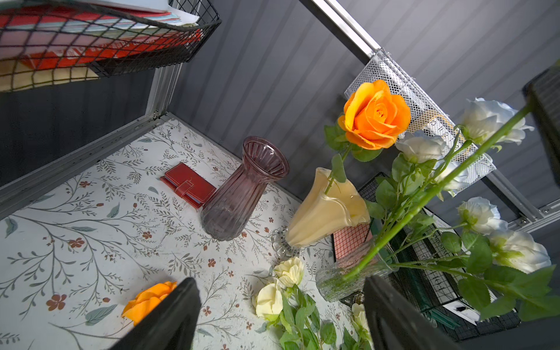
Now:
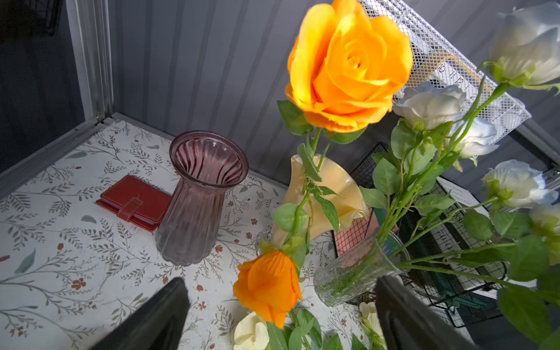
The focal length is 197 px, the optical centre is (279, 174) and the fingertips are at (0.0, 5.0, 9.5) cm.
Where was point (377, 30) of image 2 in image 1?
[394, 101]
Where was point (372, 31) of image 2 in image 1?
[391, 101]
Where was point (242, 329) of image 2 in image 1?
[264, 294]
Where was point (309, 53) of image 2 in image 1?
[357, 104]
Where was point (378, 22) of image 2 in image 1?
[395, 97]
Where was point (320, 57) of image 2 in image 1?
[362, 107]
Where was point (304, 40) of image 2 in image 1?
[356, 98]
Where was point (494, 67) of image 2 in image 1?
[463, 129]
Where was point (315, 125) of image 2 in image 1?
[351, 141]
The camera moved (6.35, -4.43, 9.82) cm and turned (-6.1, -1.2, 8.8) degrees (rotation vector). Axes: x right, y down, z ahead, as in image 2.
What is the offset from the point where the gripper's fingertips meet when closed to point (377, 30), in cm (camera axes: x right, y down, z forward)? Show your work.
Same point in image 1: (394, 101)
Lens distortion: small
With the camera's turn undone = (394, 101) rotated by (6.1, 1.2, -8.8) degrees = (391, 56)
Parallax in y = 56 − 30 = 26 px
Pixels from centre = 56 − 174 = -118 px
Depth = (focal length × move down − pixels from centre × move ahead) / parallax = (197 × (-4.43) − (-118) × 9.82) / 26 = (-872.71 − (-1158.76)) / 26 = 286.05 / 26 = 11.0 cm
Right of the camera ≈ 5.5 cm
Down from the camera ≈ -7.6 cm
Offset = (right, down, depth) − fingertips = (5.5, -7.6, 11.0) − (0.0, 5.0, 9.5) = (5.5, -12.6, 1.5) cm
Between the fingers? no
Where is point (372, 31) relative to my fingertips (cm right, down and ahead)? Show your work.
Same point in image 1: (391, 101)
Lens distortion: small
With the camera's turn undone = (391, 101) rotated by (6.1, 1.2, -8.8) degrees = (388, 57)
Parallax in y = 57 − 31 = 26 px
Pixels from centre = 57 − 174 = -117 px
Depth = (focal length × move down − pixels from centre × move ahead) / parallax = (197 × (-4.43) − (-117) × 9.82) / 26 = (-872.71 − (-1148.94)) / 26 = 276.23 / 26 = 10.6 cm
Right of the camera ≈ 5.0 cm
Down from the camera ≈ -7.2 cm
Offset = (right, down, depth) − fingertips = (5.0, -7.2, 10.6) − (0.0, 5.0, 9.5) = (5.0, -12.2, 1.1) cm
Between the fingers? no
